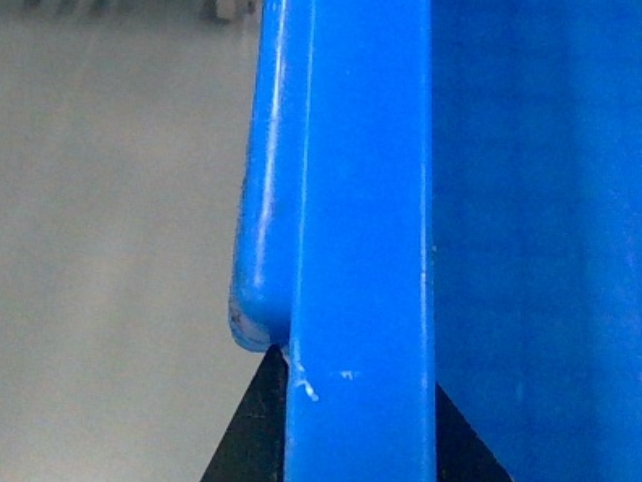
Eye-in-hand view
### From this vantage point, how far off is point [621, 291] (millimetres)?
245 millimeters

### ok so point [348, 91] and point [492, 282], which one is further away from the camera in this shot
Point [492, 282]

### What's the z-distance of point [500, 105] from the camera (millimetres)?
260 millimeters

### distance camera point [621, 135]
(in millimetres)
263 millimeters

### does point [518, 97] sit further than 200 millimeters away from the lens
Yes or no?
Yes

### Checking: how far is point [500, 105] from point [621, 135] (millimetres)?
49 millimeters

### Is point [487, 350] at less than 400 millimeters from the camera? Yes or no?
Yes

